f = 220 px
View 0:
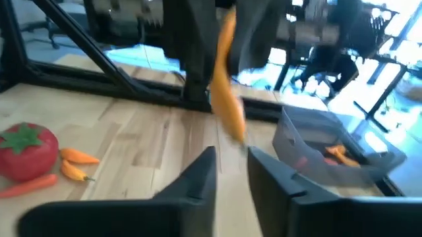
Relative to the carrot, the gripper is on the right.
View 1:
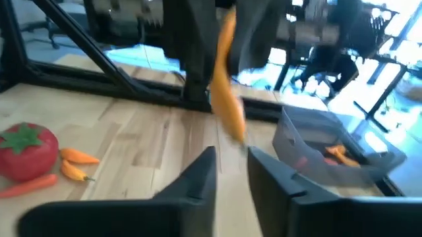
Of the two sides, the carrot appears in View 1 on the left.
